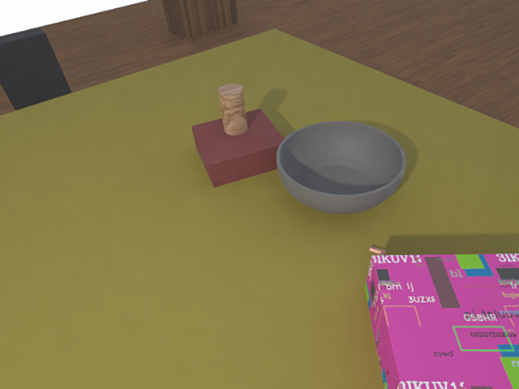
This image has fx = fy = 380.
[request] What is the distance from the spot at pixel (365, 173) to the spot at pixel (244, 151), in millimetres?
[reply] 139 millimeters
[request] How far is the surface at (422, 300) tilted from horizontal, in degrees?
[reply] 0 degrees
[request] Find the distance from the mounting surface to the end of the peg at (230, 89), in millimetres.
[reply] 53 millimeters
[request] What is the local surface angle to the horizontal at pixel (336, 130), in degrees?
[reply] 83 degrees
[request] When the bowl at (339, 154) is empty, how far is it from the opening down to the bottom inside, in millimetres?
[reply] 43 millimeters
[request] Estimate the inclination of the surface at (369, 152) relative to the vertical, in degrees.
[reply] 34 degrees
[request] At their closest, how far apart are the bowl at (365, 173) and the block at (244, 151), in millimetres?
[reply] 6 millimeters
